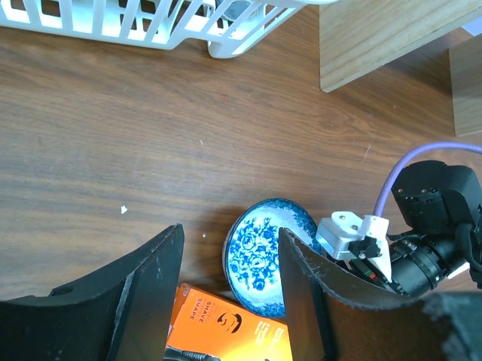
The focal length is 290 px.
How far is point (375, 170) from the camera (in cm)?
47.4
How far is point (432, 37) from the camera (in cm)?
30.0
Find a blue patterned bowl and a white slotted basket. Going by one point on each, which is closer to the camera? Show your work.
Blue patterned bowl: pixel (250, 251), depth ≈ 33.4 cm
White slotted basket: pixel (158, 24), depth ≈ 24.9 cm
Compare the depths: 24.9 < 33.4
Answer: white slotted basket
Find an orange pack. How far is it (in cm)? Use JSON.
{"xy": [213, 330], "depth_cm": 26.7}
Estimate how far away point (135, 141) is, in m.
0.294
